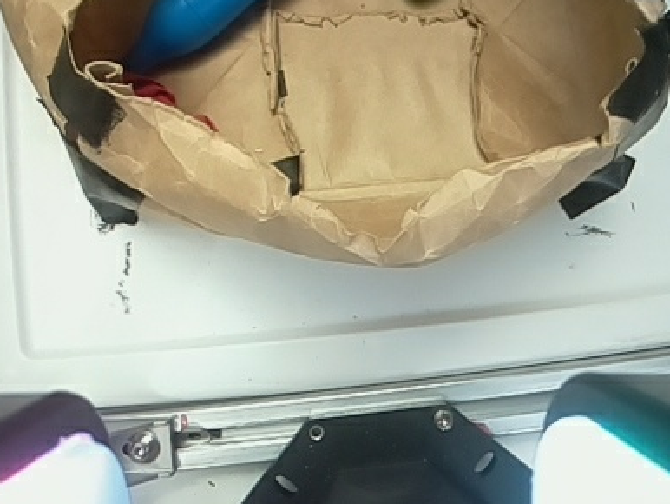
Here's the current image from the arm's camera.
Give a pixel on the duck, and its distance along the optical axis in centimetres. Can't see any duck
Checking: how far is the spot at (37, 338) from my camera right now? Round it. ~28 cm
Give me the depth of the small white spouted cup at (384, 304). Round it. No small white spouted cup in view
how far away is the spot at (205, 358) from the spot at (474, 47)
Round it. ~21 cm
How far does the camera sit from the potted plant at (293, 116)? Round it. No potted plant visible
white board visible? Yes
